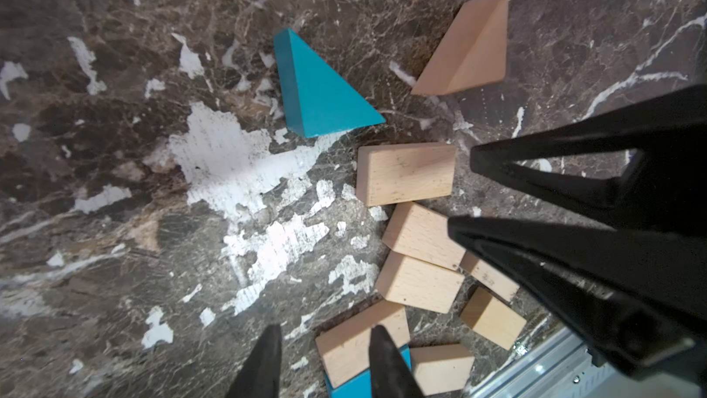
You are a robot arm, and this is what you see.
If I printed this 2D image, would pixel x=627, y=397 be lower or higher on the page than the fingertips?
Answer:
In the 2D image, pixel x=627, y=397 appears lower than the fingertips.
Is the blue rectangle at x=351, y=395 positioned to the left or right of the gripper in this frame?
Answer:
Right for the blue rectangle at x=351, y=395.
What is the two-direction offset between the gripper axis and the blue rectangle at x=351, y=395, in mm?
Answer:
Move the gripper 17mm right and 119mm down.
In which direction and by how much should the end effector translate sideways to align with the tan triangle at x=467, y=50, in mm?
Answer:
It comes to 71mm right.
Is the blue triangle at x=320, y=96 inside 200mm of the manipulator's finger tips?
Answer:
Yes
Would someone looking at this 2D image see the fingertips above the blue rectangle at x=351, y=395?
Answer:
Yes.
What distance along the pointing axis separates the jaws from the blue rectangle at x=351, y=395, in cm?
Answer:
Looks like 4.9cm.
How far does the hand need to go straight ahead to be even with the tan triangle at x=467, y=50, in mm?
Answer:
94mm ahead.
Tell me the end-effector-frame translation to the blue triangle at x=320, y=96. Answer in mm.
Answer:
It's 2mm left, 61mm up and 59mm forward.
